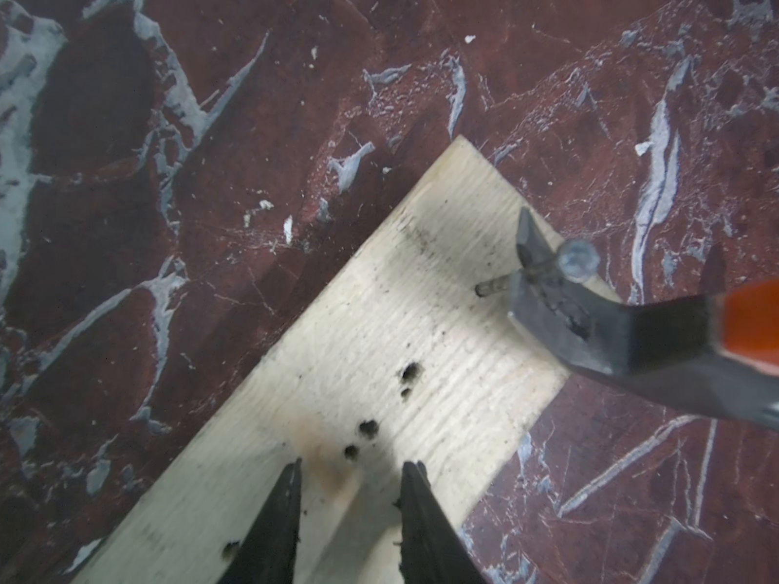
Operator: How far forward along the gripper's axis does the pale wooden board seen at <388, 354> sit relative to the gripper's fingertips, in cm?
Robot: 2 centimeters in the pointing direction.
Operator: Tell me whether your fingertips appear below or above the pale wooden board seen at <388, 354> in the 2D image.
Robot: In the 2D image, the fingertips are below the pale wooden board seen at <388, 354>.
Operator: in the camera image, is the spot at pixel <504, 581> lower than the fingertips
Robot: Yes.
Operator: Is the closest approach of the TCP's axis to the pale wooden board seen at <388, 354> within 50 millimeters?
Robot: Yes
